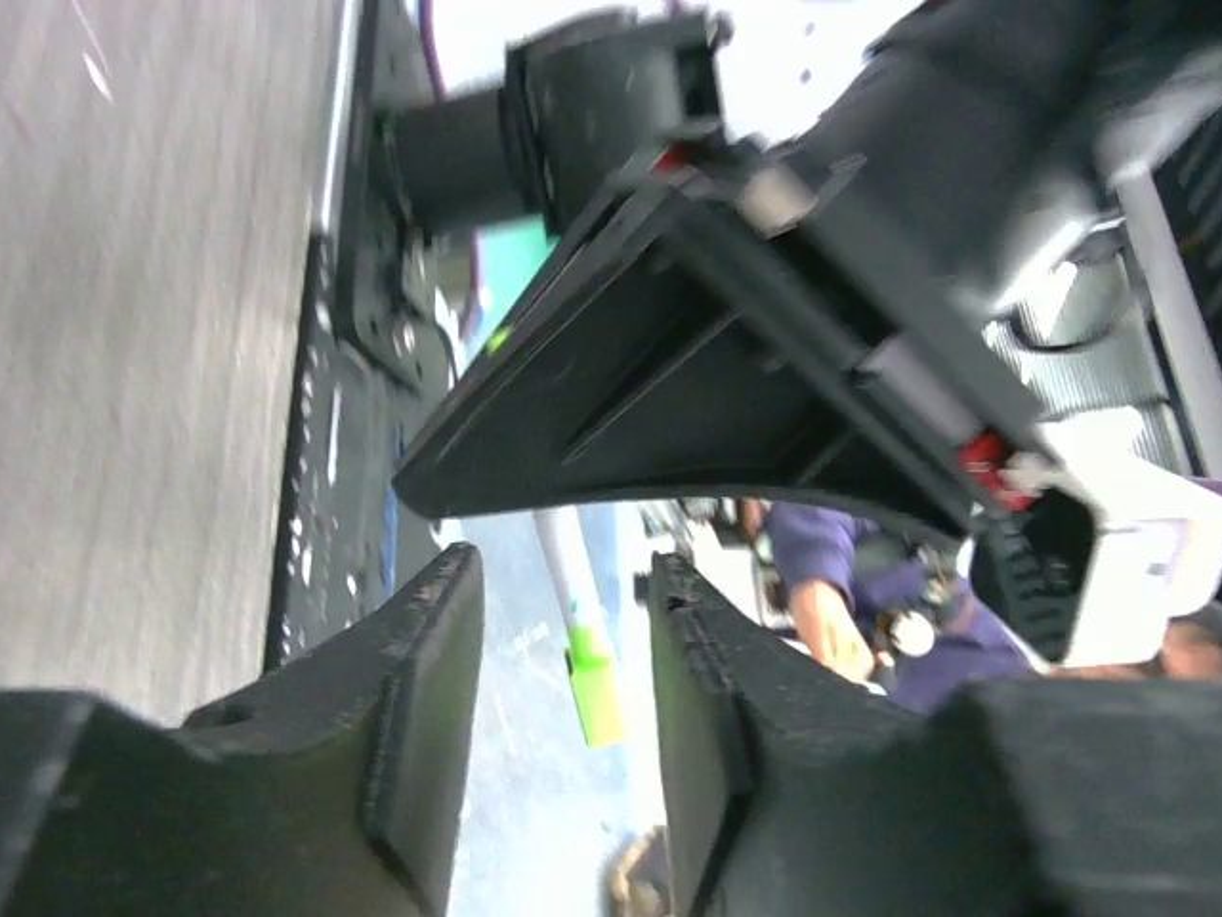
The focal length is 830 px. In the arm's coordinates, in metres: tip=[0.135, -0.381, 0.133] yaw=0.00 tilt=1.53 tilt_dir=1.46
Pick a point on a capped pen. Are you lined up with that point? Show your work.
Capped pen: pixel (589, 669)
Going straight down, the gripper lands at: (44, 642)
Gap right in the picture ≈ 0.059 m
Gap up in the picture ≈ 0.001 m
Picture right, in the arm's axes = (cos(yaw), sin(yaw)) = (cos(0.00), sin(0.00)) = (1.000, 0.000)
Picture up, in the arm's axes = (-sin(yaw), cos(yaw)) = (0.000, 1.000)
Move = gap right * picture right + gap up * picture up = 0.059 * (1.000, 0.000) + 0.001 * (0.000, 1.000) = (0.059, 0.001) m
Target = tip + move = (0.135, -0.381) + (0.059, 0.001) = (0.194, -0.380) m
Length of the move = sqrt(0.059^2 + 0.001^2) = 0.059 m
Lined up (within 0.02 m)? 0.059 >= 0.02, so no
